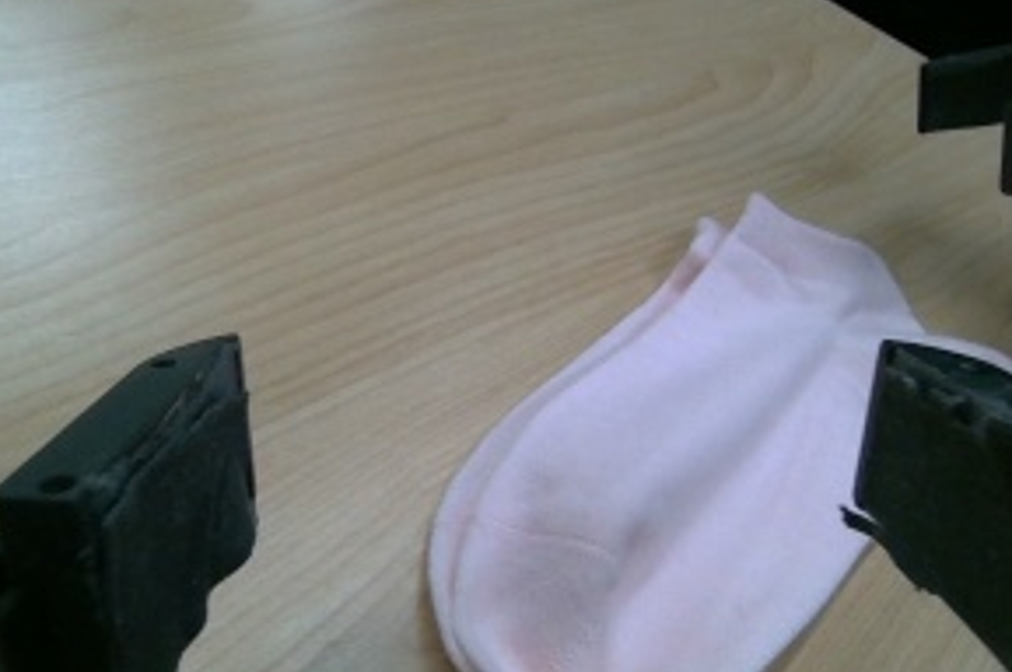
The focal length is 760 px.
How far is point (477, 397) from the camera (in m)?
0.180
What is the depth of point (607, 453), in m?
0.166
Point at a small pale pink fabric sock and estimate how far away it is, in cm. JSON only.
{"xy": [642, 547], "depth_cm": 15.4}
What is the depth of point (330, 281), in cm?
19.2
